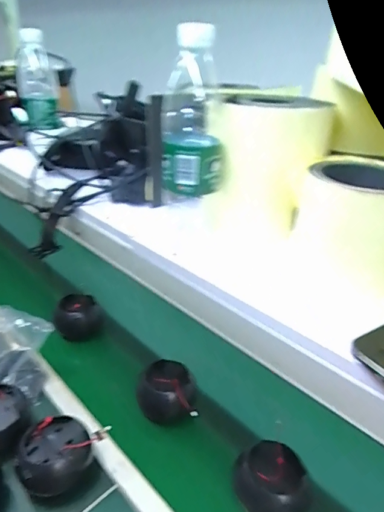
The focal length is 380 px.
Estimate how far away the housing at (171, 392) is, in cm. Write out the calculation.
Edge pixels: (166, 359), (166, 425)
True span: about 14.4 cm
Apparent span = 425 - 359 = 66 px
Distance from the camera = focal length * true span / apparent span = 380 * 14.4 / 66 = 82.9 cm
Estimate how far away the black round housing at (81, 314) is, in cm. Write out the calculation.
Edge pixels: (53, 317), (103, 317)
True span: about 14.5 cm
Apparent span = 103 - 53 = 50 px
Distance from the camera = focal length * true span / apparent span = 380 * 14.5 / 50 = 110.2 cm
